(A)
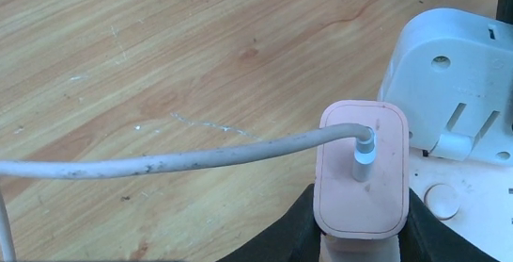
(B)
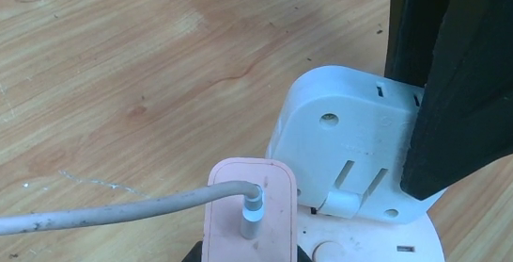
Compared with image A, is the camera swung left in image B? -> no
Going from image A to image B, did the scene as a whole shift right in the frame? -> no
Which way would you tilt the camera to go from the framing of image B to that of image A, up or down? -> down
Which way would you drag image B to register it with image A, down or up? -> up
